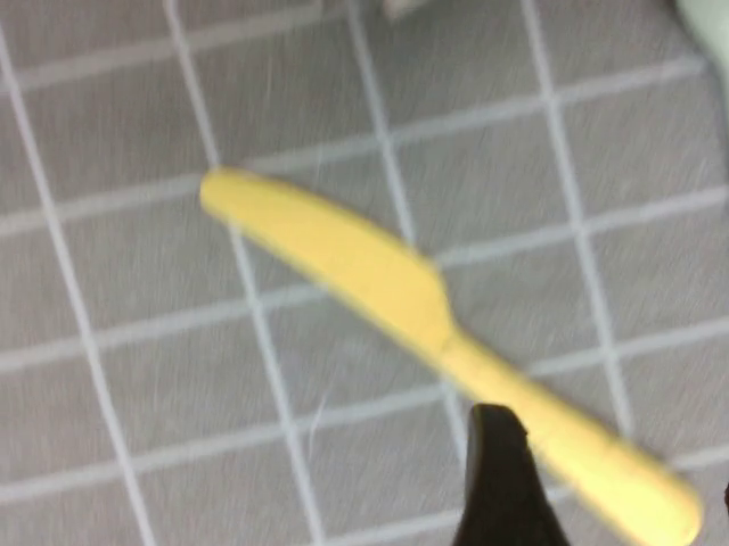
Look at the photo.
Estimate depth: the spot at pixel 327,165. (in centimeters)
~20.4 cm
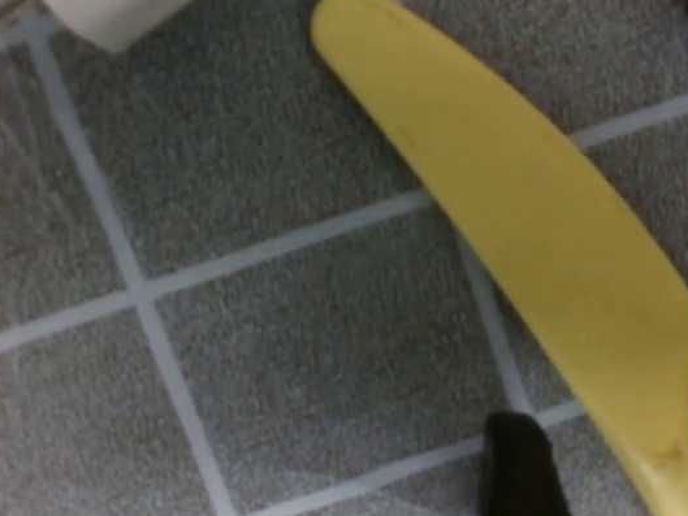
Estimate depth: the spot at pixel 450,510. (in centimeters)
~12.9 cm
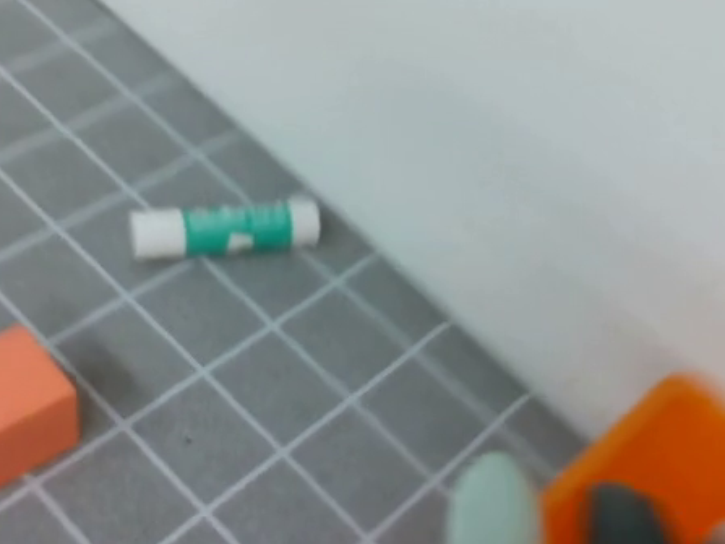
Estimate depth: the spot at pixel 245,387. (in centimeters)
~39.3 cm
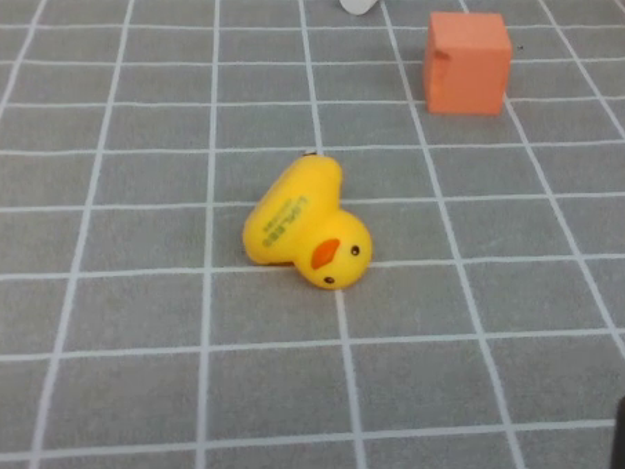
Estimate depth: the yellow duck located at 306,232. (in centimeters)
~29.8 cm
